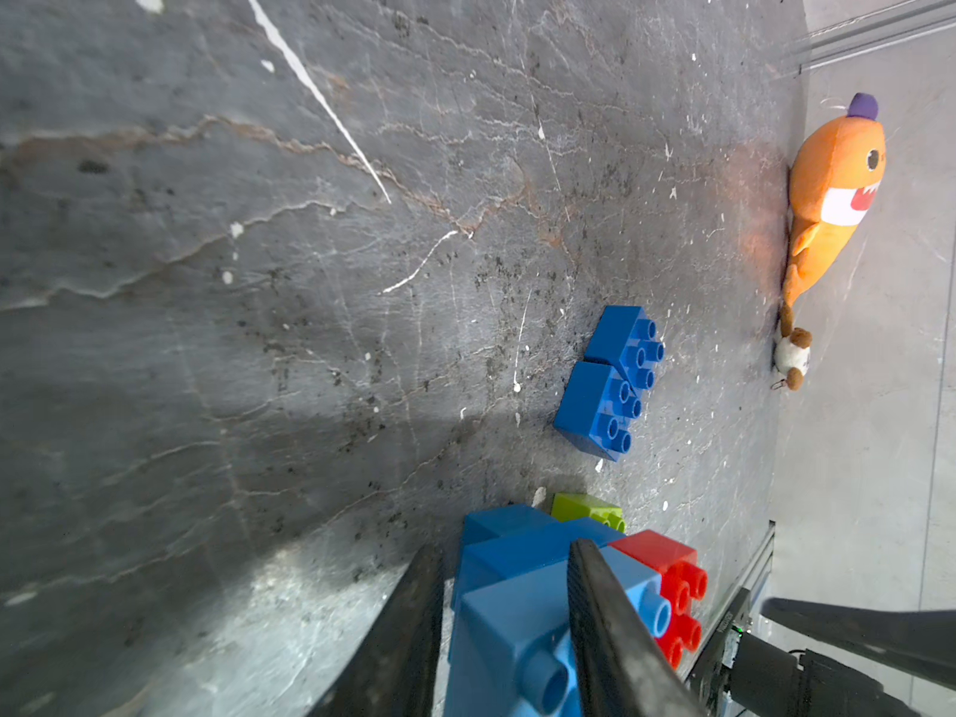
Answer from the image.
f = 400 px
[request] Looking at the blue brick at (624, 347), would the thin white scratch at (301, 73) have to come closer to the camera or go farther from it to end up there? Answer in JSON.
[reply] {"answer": "farther"}
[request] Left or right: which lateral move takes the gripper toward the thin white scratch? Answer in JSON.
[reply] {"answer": "left"}
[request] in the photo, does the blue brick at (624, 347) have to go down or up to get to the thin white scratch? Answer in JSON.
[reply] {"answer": "up"}
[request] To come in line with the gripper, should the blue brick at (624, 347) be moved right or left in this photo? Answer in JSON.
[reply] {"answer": "left"}
